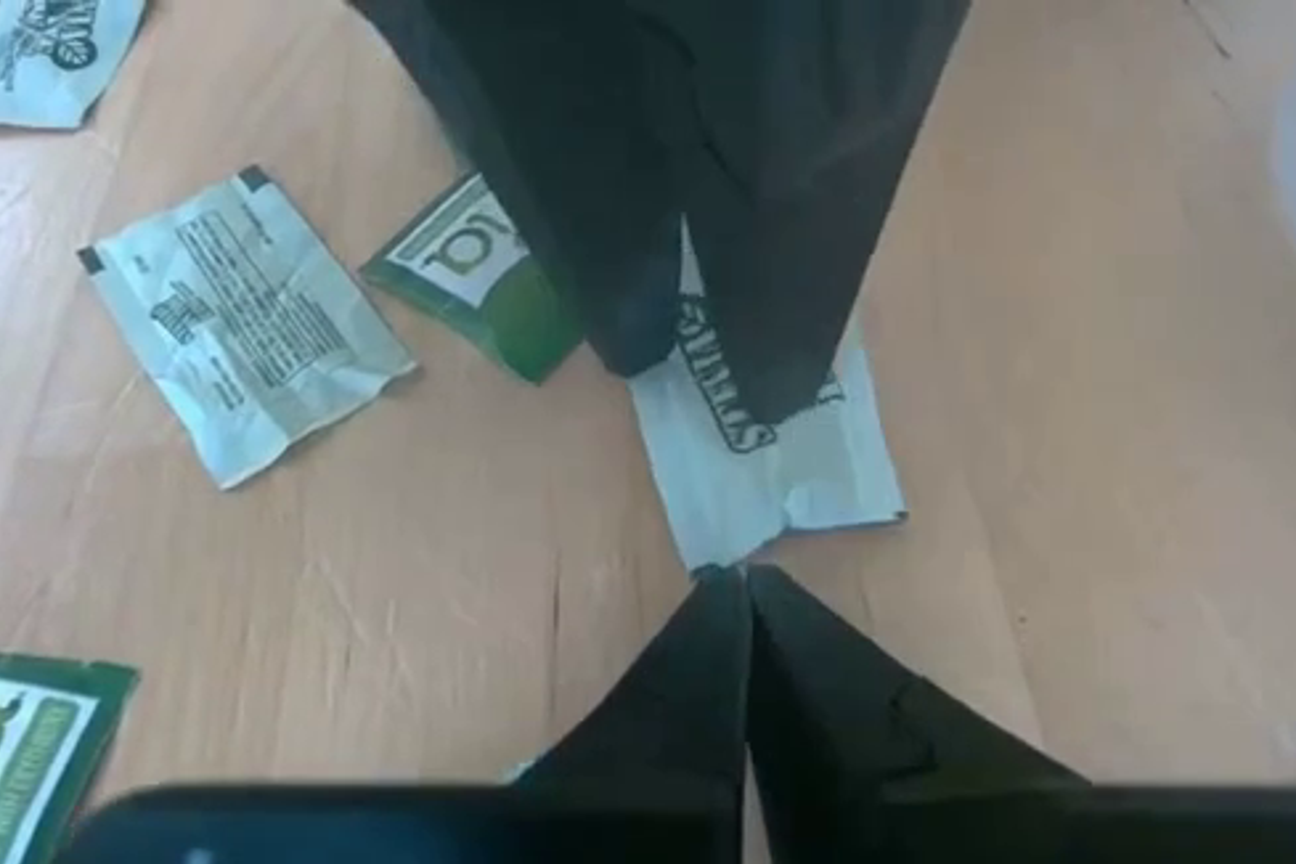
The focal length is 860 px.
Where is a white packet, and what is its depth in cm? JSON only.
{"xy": [263, 343], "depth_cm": 13.8}
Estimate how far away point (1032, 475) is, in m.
0.117
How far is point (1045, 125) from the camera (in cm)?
14.8
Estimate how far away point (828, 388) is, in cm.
12.5
